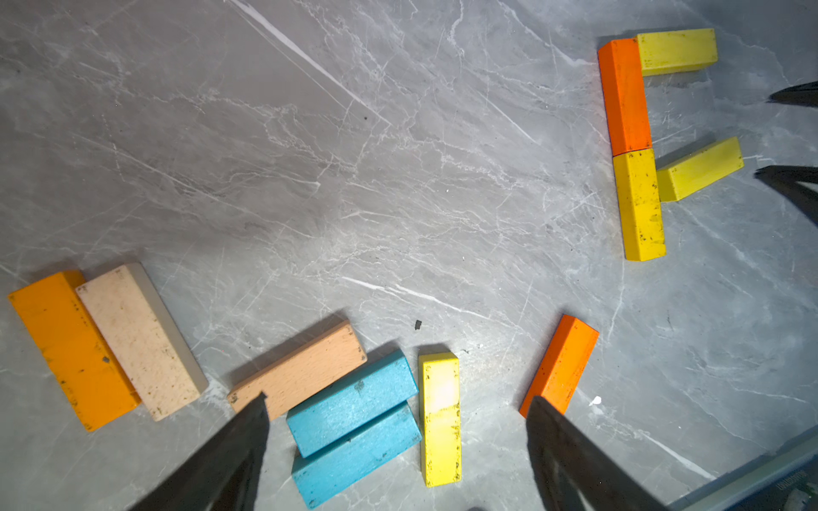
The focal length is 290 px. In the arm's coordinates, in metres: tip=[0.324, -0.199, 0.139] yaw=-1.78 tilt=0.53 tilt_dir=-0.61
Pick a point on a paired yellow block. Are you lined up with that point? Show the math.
Paired yellow block: pixel (700, 169)
Spot straight below the gripper: (364, 325)
Offset right in the picture: about 0.305 m
Offset up in the picture: about 0.123 m
Picture right, in the arm's axes = (cos(yaw), sin(yaw)) = (cos(-1.78), sin(-1.78)) = (-0.208, -0.978)
Picture up, in the arm's axes = (-sin(yaw), cos(yaw)) = (0.978, -0.208)
Move = offset right * picture right + offset up * picture up = 0.305 * (-0.208, -0.978) + 0.123 * (0.978, -0.208) = (0.057, -0.324) m
New position = tip + move = (0.324, -0.199) + (0.057, -0.324) = (0.381, -0.523) m
Distance to move = sqrt(0.057^2 + (-0.324)^2) = 0.329 m
Lined up (within 0.02 m)? 0.329 >= 0.02, so no
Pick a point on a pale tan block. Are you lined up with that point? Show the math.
Pale tan block: pixel (120, 299)
Spot straight below the gripper: (364, 325)
Offset right in the picture: about -0.147 m
Offset up in the picture: about 0.026 m
Picture right, in the arm's axes = (cos(yaw), sin(yaw)) = (cos(-1.78), sin(-1.78)) = (-0.208, -0.978)
Picture up, in the arm's axes = (-sin(yaw), cos(yaw)) = (0.978, -0.208)
Move = offset right * picture right + offset up * picture up = -0.147 * (-0.208, -0.978) + 0.026 * (0.978, -0.208) = (0.056, 0.138) m
New position = tip + move = (0.324, -0.199) + (0.056, 0.138) = (0.380, -0.061) m
Distance to move = sqrt(0.056^2 + 0.138^2) = 0.149 m
Lined up (within 0.02 m)? 0.149 >= 0.02, so no
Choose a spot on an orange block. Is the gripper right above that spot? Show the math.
Orange block: pixel (572, 345)
Spot straight below the gripper: (364, 325)
Offset right in the picture: about 0.172 m
Offset up in the picture: about -0.021 m
Picture right, in the arm's axes = (cos(yaw), sin(yaw)) = (cos(-1.78), sin(-1.78)) = (-0.208, -0.978)
Picture up, in the arm's axes = (-sin(yaw), cos(yaw)) = (0.978, -0.208)
Move = offset right * picture right + offset up * picture up = 0.172 * (-0.208, -0.978) + (-0.021) * (0.978, -0.208) = (-0.056, -0.164) m
New position = tip + move = (0.324, -0.199) + (-0.056, -0.164) = (0.268, -0.363) m
Distance to move = sqrt((-0.056)^2 + (-0.164)^2) = 0.173 m
Lined up (within 0.02 m)? 0.173 >= 0.02, so no
